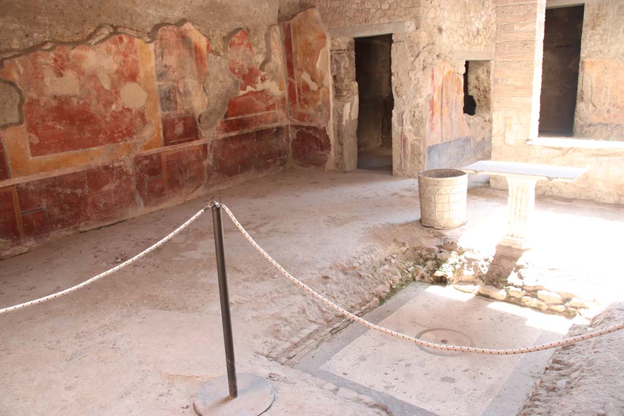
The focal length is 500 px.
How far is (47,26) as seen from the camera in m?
4.96

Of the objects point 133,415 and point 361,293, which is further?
point 361,293

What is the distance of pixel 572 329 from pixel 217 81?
16.9 feet

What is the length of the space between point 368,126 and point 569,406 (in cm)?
854

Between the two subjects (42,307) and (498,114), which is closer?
(42,307)

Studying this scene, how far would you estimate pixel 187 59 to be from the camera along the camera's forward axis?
6.31 m

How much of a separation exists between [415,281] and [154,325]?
2386mm

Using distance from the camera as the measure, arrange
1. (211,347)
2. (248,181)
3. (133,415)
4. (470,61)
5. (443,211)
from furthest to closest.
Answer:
(470,61)
(248,181)
(443,211)
(211,347)
(133,415)

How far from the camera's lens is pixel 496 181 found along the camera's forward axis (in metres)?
6.46

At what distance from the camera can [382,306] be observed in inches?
168

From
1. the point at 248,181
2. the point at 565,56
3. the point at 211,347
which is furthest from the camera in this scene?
the point at 565,56

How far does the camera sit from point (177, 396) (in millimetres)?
2662

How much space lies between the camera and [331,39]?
7379 mm

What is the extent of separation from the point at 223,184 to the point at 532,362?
188 inches

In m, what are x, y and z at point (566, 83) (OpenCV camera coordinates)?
(5.39, -2.63, 10.63)

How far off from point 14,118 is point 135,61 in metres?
1.51

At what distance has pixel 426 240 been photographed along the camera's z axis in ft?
16.0

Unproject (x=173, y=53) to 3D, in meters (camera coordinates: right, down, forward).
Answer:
(-1.69, -1.89, 6.15)

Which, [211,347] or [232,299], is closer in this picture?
[211,347]

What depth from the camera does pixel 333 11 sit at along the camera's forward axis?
7.23 metres

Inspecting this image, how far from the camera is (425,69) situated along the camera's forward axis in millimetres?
6836

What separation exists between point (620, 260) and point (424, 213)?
1.75 meters

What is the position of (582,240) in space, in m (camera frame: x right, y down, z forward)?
(2.50, 0.30, 4.63)
